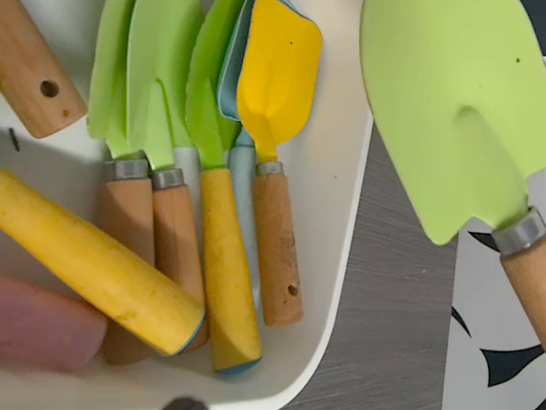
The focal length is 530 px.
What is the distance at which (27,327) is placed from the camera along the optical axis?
0.237 m

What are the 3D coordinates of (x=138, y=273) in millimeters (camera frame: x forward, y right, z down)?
(246, -52, 25)

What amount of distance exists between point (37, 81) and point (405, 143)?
0.488ft

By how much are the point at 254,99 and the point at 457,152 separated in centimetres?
17.2

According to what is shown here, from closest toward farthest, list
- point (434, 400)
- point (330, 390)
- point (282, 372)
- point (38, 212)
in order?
point (38, 212)
point (282, 372)
point (330, 390)
point (434, 400)

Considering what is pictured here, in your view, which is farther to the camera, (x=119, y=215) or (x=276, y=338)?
(x=276, y=338)

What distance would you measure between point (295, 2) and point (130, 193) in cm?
16.2

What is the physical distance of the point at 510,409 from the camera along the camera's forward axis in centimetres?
64.6

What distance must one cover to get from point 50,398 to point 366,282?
12.75 inches

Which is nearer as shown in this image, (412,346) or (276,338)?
(276,338)

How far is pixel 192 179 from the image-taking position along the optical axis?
1.000 feet

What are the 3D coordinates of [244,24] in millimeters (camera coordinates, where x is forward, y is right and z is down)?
(309, -15, -98)

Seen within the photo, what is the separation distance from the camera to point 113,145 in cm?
27.2

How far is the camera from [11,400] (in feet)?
0.686

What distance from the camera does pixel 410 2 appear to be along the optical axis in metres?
0.157

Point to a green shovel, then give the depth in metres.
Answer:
[457,86], 0.163 metres

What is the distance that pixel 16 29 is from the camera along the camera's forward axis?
224mm

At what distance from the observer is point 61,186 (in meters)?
0.270
